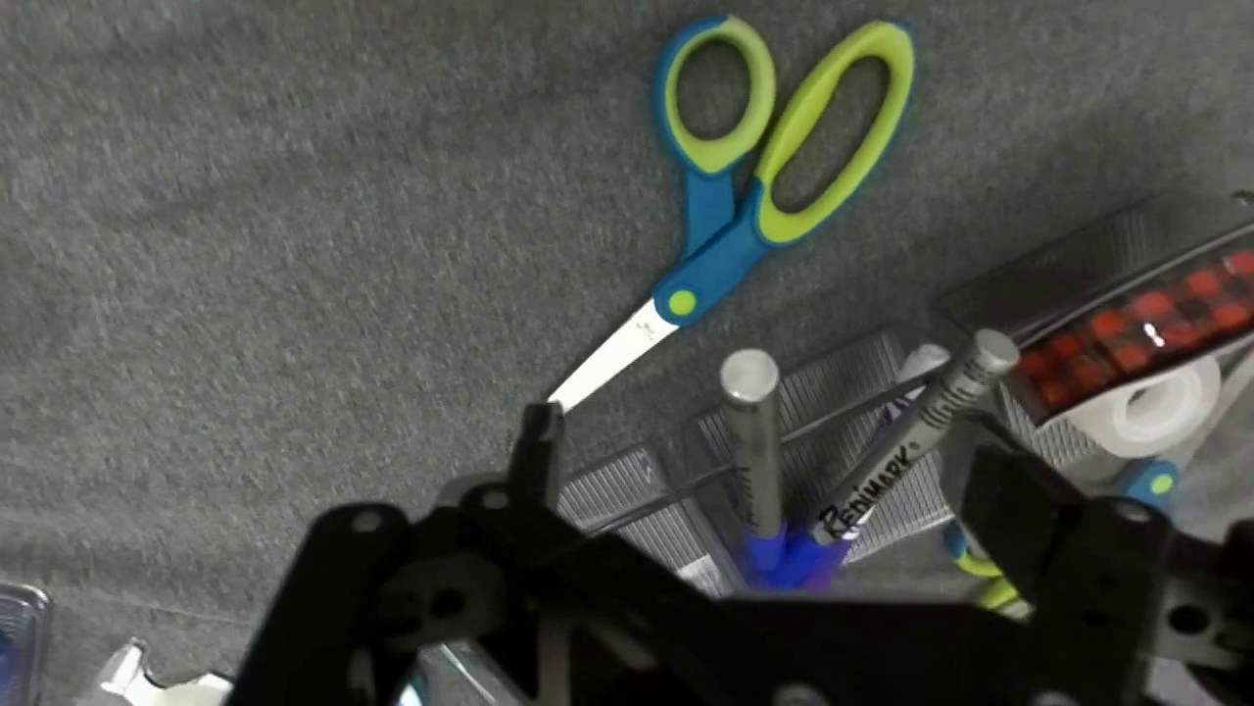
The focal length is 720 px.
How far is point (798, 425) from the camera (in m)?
0.308
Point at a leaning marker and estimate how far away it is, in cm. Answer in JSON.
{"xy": [906, 436], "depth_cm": 24.3}
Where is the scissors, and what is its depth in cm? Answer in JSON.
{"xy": [724, 256], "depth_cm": 26.3}
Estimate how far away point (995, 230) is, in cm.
28.1
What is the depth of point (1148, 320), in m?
0.213
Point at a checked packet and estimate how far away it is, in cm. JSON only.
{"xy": [1137, 343], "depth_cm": 21.5}
